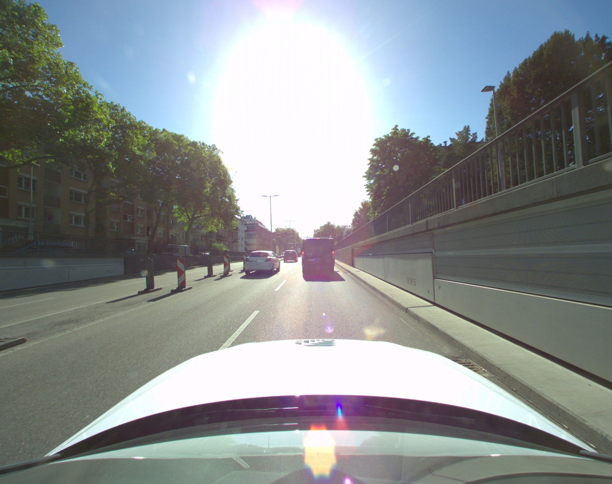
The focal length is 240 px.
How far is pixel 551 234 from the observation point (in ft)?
9.12

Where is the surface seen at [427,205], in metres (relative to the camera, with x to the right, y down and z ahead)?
(3.22, -0.95, 6.38)

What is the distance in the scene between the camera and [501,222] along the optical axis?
3.53m

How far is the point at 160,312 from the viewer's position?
19.8 feet

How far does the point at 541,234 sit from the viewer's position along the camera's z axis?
9.51ft

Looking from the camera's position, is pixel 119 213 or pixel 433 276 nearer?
pixel 433 276

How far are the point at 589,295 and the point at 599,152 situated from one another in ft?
4.81

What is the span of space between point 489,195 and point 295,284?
7.88 m

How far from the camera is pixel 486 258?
388 centimetres

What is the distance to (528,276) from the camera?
10.1 feet

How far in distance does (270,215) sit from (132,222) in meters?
22.1

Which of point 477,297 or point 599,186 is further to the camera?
point 477,297

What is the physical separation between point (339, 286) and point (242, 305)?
4.33m

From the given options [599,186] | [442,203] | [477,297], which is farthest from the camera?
[442,203]

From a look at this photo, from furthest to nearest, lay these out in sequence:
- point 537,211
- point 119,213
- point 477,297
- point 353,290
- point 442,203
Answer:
point 119,213
point 353,290
point 442,203
point 477,297
point 537,211

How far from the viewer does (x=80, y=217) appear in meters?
29.8

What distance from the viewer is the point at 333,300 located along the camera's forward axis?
7076 millimetres

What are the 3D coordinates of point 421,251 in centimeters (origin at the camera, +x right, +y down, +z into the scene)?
(300, 24, 628)

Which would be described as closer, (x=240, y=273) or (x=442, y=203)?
(x=442, y=203)

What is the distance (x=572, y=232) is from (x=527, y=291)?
957mm

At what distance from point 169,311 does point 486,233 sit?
22.7 ft

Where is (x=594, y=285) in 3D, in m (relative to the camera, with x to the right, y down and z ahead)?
(2.89, 0.42, 2.36)

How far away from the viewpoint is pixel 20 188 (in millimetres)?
25319
